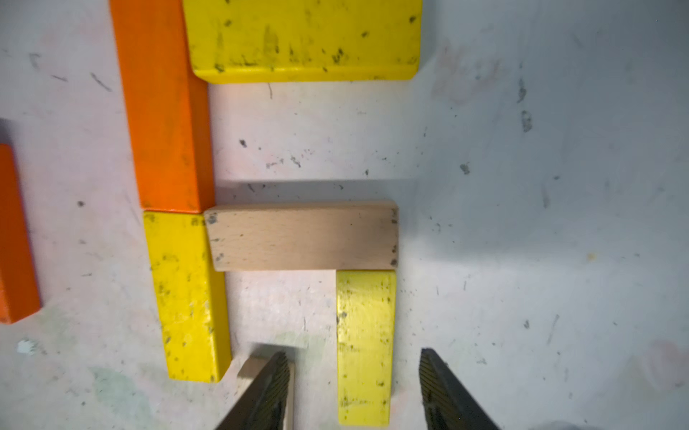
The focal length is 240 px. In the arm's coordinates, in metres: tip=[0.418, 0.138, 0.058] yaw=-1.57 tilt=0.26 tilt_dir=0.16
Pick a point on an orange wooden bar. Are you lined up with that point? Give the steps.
Orange wooden bar: at (164, 107)
Going straight down, the gripper lands at: (351, 318)
Error right in the image ≈ -0.079 m
Error up in the image ≈ 0.092 m
Image right, in the arm's axes = (cos(yaw), sin(yaw)) = (cos(-1.57), sin(-1.57)) = (0.001, -1.000)
Image up, in the arm's axes = (-sin(yaw), cos(yaw)) = (1.000, 0.001)
Move = error right · image right + error up · image up = -0.079 · (0.001, -1.000) + 0.092 · (1.000, 0.001) = (0.092, 0.079) m
Goal = tip + move = (0.418, 0.138) + (0.092, 0.079) = (0.510, 0.217) m
Length of the move = √(0.092² + 0.079²) = 0.121 m
Lined up (within 0.02 m)? 0.121 ≥ 0.02, so no
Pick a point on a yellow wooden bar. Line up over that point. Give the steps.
Yellow wooden bar: at (189, 297)
Going straight down, the gripper lands at: (351, 318)
Error right in the image ≈ -0.082 m
Error up in the image ≈ 0.009 m
Image right, in the arm's axes = (cos(yaw), sin(yaw)) = (cos(-1.57), sin(-1.57)) = (0.001, -1.000)
Image up, in the arm's axes = (-sin(yaw), cos(yaw)) = (1.000, 0.001)
Move = error right · image right + error up · image up = -0.082 · (0.001, -1.000) + 0.009 · (1.000, 0.001) = (0.009, 0.082) m
Goal = tip + move = (0.418, 0.138) + (0.009, 0.082) = (0.427, 0.220) m
Length of the move = √(0.009² + 0.082²) = 0.082 m
Lined up before the move (within 0.02 m)? 0.082 ≥ 0.02, so no
